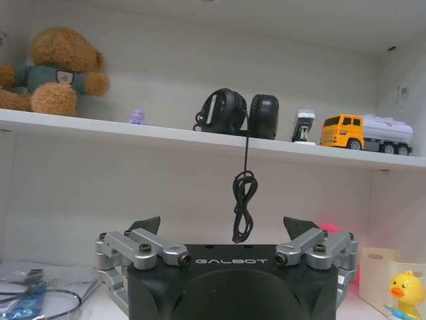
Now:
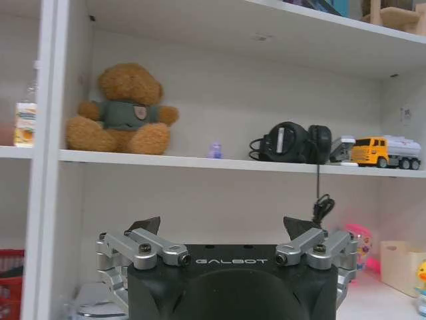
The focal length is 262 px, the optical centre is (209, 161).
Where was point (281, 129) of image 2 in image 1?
[214, 97]
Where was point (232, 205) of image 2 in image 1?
[180, 190]
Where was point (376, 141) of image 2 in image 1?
[348, 119]
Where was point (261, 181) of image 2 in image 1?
[216, 165]
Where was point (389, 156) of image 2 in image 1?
[365, 139]
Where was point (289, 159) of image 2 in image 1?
[219, 131]
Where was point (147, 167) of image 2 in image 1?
[84, 141]
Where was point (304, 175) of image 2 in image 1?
[271, 163]
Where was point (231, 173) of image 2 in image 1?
[180, 155]
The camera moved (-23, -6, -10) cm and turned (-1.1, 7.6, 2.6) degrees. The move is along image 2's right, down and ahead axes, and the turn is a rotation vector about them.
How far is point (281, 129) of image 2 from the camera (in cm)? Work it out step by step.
In image 1: (214, 97)
Lens distortion: small
Without the rotation = (214, 97) rotated by (1.1, -7.6, -2.6) degrees = (176, 92)
Shift in x = 176 - 281 = -105 px
Pixels from centre = 176 - 209 = -33 px
Depth = (focal length * move right - pixels from centre * move ahead) / shift = (262 * (-23) - (-33) * (-10)) / (-105) = (-6026 - 330) / (-105) = -6356 / (-105) = 60.5 cm
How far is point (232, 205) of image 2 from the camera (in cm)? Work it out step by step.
In image 1: (180, 190)
Lens distortion: small
Without the rotation = (180, 190) rotated by (1.1, -7.6, -2.6) degrees = (145, 188)
Shift in x = 145 - 232 = -87 px
Pixels from centre = 145 - 209 = -64 px
Depth = (focal length * move right - pixels from centre * move ahead) / shift = (262 * (-23) - (-64) * (-10)) / (-87) = (-6026 - 640) / (-87) = -6666 / (-87) = 76.6 cm
